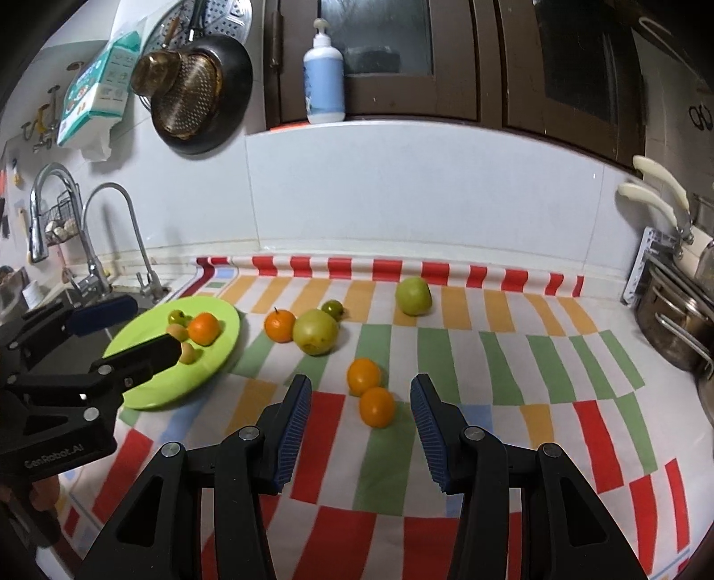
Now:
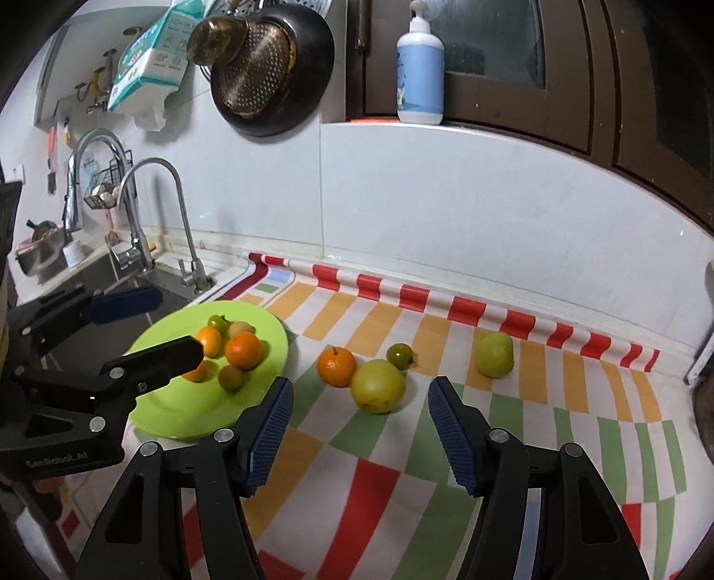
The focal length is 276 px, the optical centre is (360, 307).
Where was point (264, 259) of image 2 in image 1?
[210, 261]
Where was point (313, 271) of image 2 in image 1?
[253, 262]
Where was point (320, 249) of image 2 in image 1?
[256, 243]
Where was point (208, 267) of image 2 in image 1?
[161, 279]
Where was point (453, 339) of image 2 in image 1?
[379, 294]
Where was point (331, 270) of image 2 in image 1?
[268, 258]
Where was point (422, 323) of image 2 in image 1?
[350, 287]
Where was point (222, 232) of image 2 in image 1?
[170, 245]
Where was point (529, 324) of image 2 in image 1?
[444, 271]
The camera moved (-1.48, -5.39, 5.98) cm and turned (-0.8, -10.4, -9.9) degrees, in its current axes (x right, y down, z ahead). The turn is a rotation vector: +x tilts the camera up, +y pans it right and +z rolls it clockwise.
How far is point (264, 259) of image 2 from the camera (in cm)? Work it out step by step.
Same point in image 1: (210, 261)
Lens distortion: too large to triangulate
Estimated depth ≈ 43.8 cm
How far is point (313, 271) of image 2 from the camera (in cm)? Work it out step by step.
Same point in image 1: (253, 262)
Lens distortion: too large to triangulate
Estimated depth ≈ 41.1 cm
